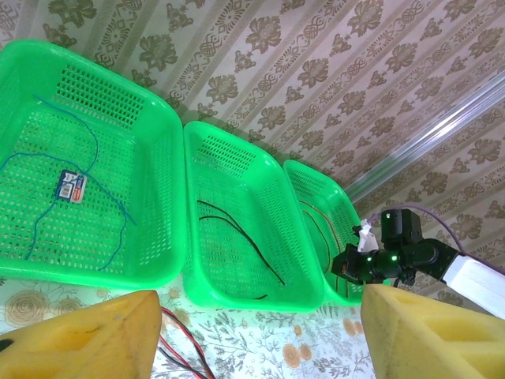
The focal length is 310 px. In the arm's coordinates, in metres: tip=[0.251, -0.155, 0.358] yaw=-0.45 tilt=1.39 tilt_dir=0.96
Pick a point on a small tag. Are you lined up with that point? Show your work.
Small tag: at (71, 191)
Spot straight below the gripper: below the image
Error right in the image ≈ -0.084 m
Error up in the image ≈ 0.291 m
Image right, in the arm's axes = (cos(yaw), sin(yaw)) = (cos(-0.45), sin(-0.45)) = (0.900, -0.435)
Image up, in the arm's axes = (-sin(yaw), cos(yaw)) = (0.435, 0.900)
Move = error right × image right + error up × image up = -0.084 × (0.900, -0.435) + 0.291 × (0.435, 0.900) = (0.051, 0.298) m
Target = tip + move = (0.251, -0.155) + (0.051, 0.298) = (0.302, 0.143) m
Distance to move = √(0.051² + 0.298²) = 0.302 m
Lined up (within 0.02 m)? 0.302 ≥ 0.02, so no
